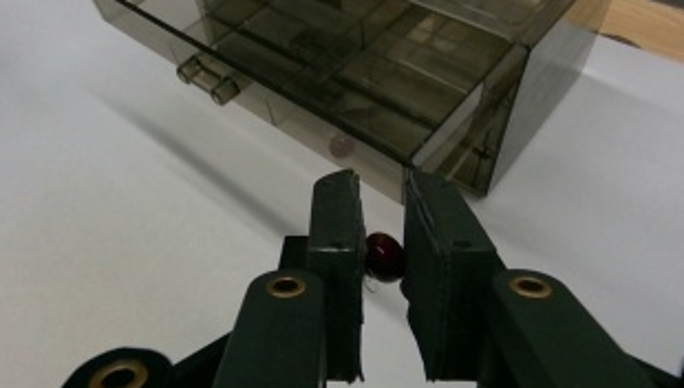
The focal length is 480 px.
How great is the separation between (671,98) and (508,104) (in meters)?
0.169

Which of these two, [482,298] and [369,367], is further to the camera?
[369,367]

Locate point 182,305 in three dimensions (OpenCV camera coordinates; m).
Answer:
(-0.081, 0.057, 0.245)

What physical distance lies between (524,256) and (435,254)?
0.629 feet

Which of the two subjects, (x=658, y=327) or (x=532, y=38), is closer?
(x=532, y=38)

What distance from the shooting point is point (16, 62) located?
0.380 meters

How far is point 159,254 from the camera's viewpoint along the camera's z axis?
26.5cm

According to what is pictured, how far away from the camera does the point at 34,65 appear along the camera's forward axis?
37.5 cm

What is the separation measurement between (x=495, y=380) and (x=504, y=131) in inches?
6.82

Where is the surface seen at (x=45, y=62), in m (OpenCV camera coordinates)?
(-0.238, -0.105, 0.377)

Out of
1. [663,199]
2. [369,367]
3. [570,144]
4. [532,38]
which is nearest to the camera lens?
[532,38]

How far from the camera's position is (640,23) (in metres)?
0.384

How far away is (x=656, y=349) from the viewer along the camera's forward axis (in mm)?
217

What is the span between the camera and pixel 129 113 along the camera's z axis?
0.334 metres

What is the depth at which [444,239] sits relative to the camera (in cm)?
7.6

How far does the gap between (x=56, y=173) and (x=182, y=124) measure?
0.084 metres

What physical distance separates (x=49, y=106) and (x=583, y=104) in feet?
1.217

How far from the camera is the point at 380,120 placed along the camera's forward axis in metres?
0.285

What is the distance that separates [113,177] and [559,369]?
0.983 ft

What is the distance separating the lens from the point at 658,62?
1.067 feet

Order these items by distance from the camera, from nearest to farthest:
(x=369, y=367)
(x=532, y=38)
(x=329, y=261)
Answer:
1. (x=329, y=261)
2. (x=532, y=38)
3. (x=369, y=367)

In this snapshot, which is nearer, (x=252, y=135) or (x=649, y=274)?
(x=649, y=274)

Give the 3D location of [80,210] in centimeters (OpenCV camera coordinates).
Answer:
(-15.7, 1.0, 28.6)
